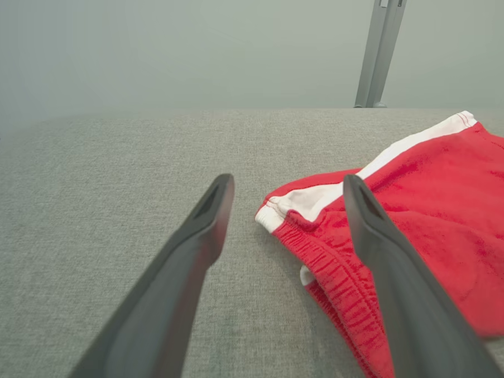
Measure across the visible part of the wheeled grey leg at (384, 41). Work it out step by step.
True span ≈ 6.4 cm
Edge pixels: (367, 38), (395, 43)
Span in pixels = √((395 − 367)² + (43 − 38)²) = 28 px
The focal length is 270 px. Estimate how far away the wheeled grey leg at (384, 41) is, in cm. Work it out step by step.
Depth = focal length × true span ÷ span in pixels = 270 × 6.4 ÷ 28 = 61.7 cm
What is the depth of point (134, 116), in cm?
32.5
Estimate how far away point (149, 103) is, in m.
0.62
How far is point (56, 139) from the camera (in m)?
0.28
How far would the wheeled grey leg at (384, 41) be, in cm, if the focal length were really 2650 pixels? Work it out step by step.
Depth = focal length × true span ÷ span in pixels = 2650 × 6.4 ÷ 28 = 605.7 cm
